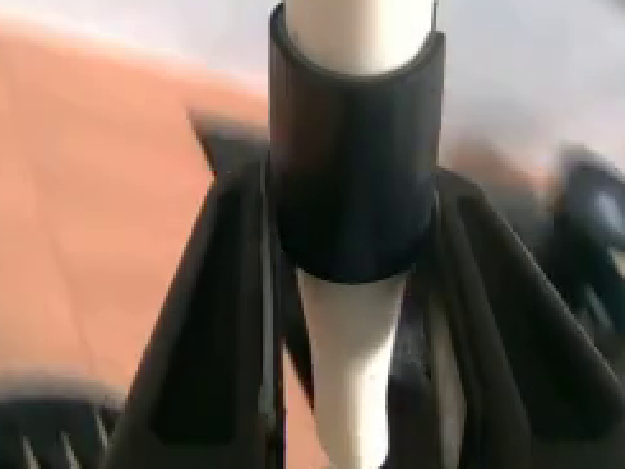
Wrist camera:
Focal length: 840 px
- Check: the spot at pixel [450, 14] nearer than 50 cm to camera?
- Nope
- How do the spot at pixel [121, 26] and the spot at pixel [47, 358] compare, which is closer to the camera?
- The spot at pixel [47, 358] is the nearer one.
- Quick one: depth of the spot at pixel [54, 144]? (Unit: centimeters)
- The camera is 65.7 cm from the spot at pixel [54, 144].
